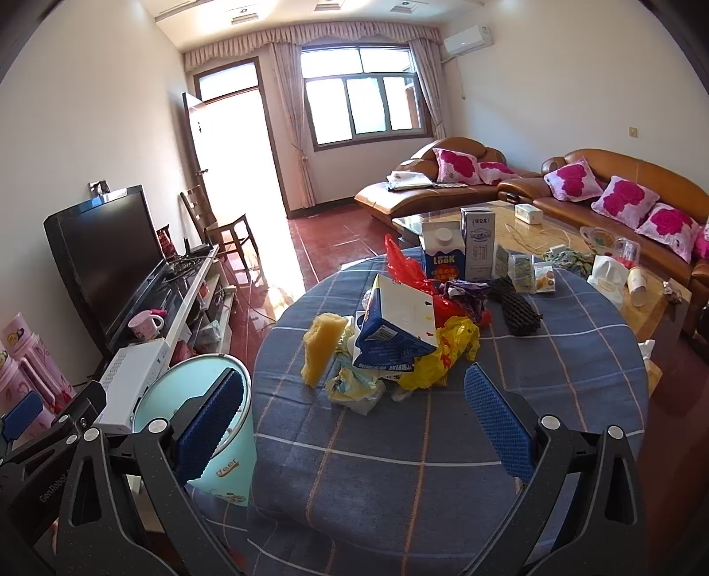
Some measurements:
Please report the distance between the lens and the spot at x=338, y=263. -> 213 centimetres.
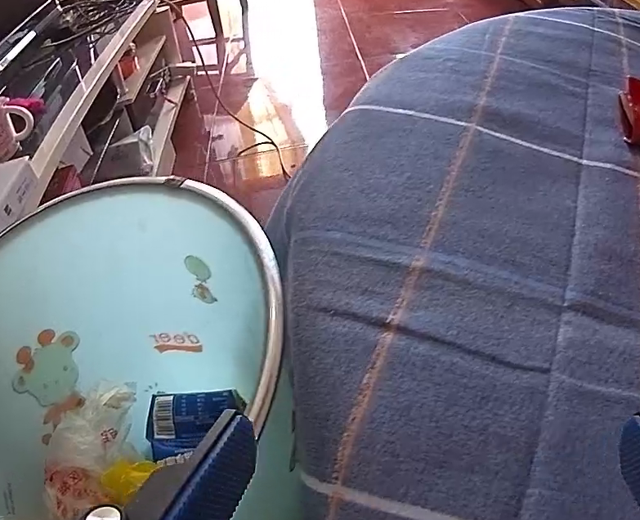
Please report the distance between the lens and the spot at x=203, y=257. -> 28 centimetres.
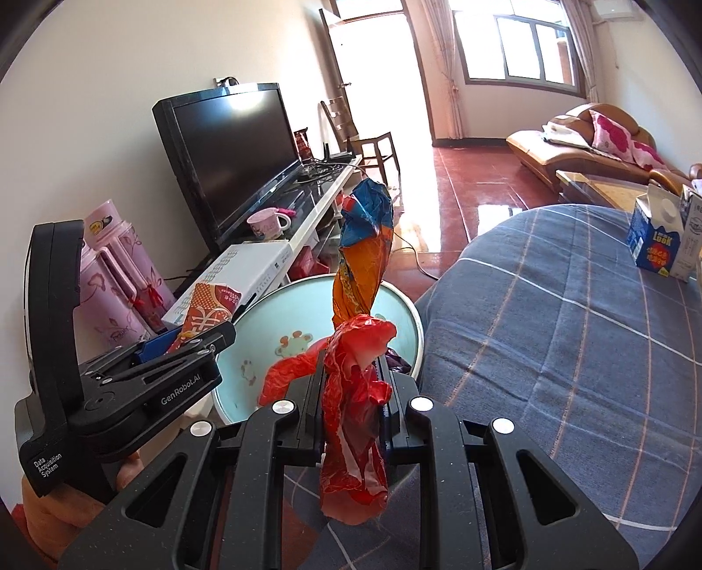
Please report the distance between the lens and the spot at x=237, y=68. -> 93 centimetres.
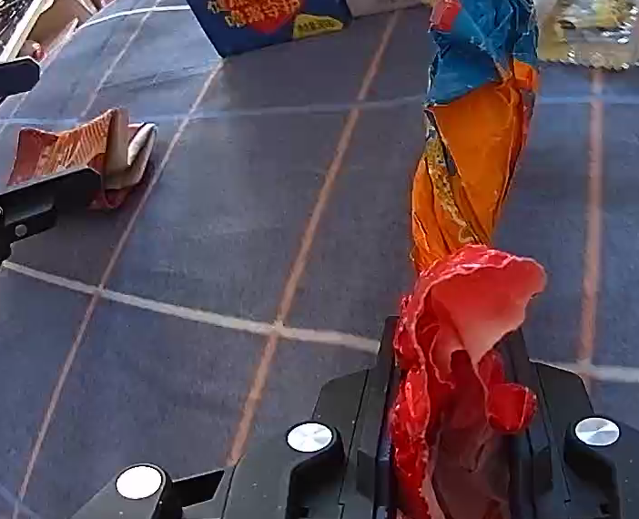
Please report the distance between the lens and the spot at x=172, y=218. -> 22 centimetres.
